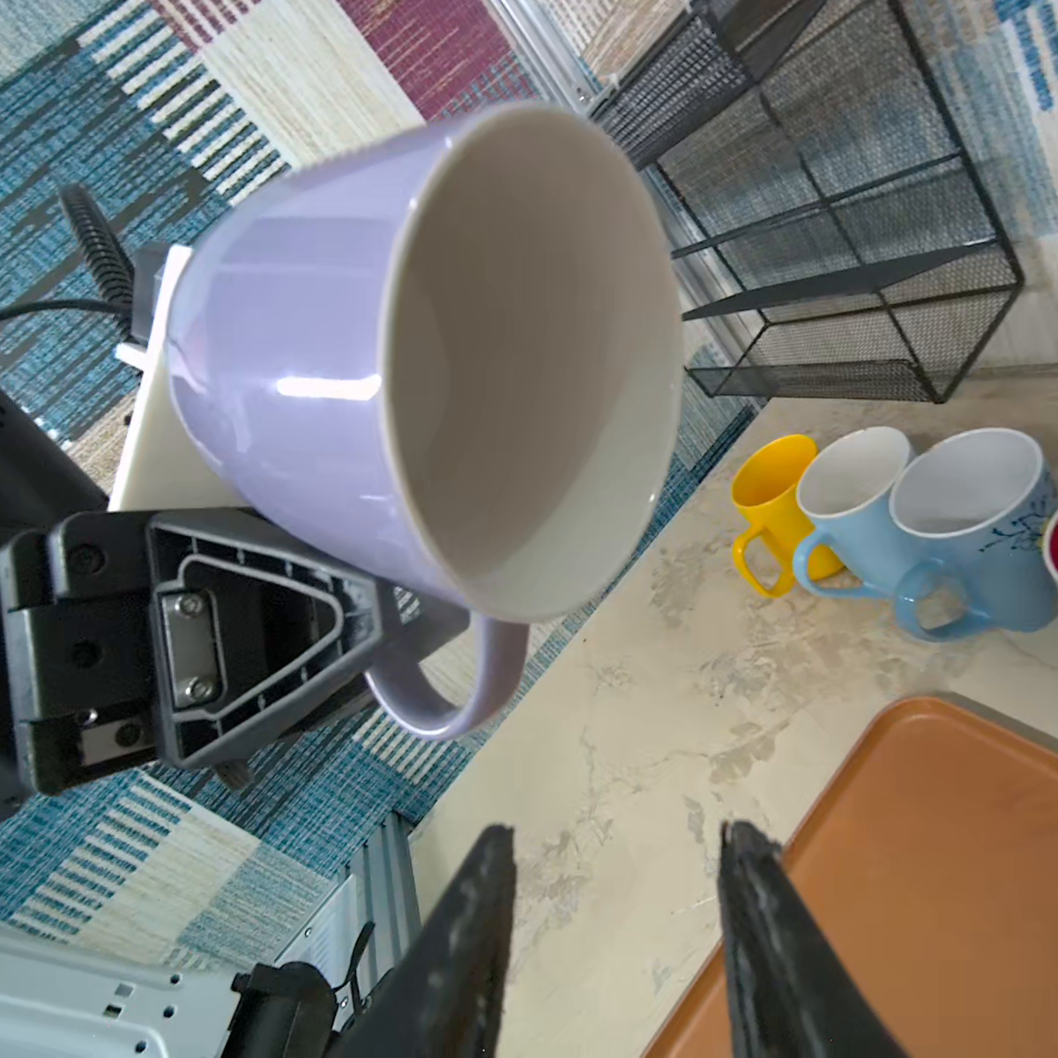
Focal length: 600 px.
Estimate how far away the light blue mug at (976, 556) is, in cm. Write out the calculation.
Actual size ~ 11.6 cm
Opposite edges: (968, 431), (981, 630)
Size in pixels = sqrt((981 - 968)**2 + (630 - 431)**2) = 199 px
Depth = focal length * actual size / size in pixels = 600 * 11.6 / 199 = 35.0 cm
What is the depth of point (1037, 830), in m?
0.301
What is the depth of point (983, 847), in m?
0.311
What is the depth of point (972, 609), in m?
0.375
